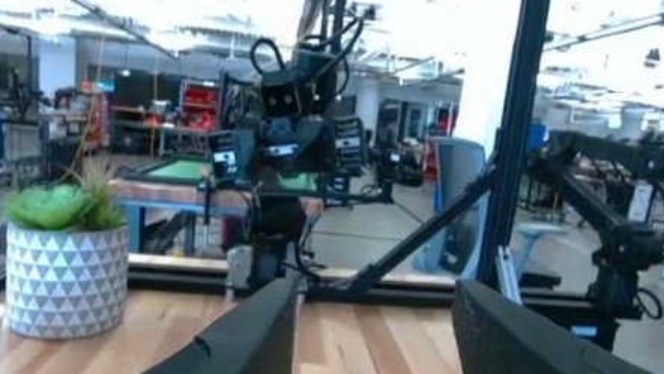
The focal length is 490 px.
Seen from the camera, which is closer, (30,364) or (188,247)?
(30,364)

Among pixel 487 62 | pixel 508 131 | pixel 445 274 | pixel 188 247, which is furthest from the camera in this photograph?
pixel 487 62

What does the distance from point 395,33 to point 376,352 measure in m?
4.48

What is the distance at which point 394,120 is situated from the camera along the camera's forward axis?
4.72 m

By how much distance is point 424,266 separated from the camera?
2.43m

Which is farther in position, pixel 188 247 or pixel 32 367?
pixel 188 247

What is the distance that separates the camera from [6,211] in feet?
1.76

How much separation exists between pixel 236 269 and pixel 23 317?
30.1 cm

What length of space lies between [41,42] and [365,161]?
212.27 inches

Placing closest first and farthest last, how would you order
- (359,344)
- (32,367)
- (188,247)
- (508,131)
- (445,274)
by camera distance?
(32,367)
(359,344)
(508,131)
(445,274)
(188,247)

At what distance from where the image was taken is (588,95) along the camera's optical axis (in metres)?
4.82

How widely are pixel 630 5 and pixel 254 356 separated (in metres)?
5.60

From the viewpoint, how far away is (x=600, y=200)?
0.82m

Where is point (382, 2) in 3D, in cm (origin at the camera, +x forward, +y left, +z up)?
(473.3, -47.9, 174.9)

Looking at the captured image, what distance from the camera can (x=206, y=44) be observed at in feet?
15.67

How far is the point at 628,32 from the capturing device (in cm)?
471.0

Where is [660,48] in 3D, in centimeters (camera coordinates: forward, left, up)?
(466.8, -314.1, 132.0)

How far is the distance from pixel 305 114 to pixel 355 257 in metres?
2.64

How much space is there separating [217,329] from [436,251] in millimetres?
2397

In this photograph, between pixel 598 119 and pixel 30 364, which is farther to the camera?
pixel 598 119

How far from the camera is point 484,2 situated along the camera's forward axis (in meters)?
4.34

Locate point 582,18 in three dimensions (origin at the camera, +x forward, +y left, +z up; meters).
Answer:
(4.701, -2.391, 1.603)

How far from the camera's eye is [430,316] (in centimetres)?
75.1
